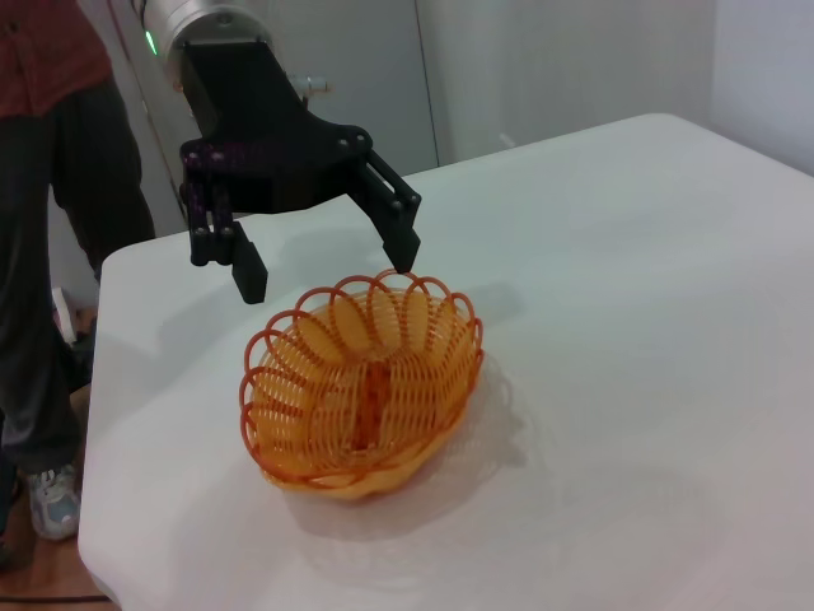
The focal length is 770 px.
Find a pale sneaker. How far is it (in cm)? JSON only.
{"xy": [51, 503], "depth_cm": 151.2}
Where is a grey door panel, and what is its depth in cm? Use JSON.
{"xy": [363, 77], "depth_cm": 194.7}
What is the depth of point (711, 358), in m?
0.491
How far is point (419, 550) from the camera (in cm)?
38.9
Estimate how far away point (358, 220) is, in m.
0.722
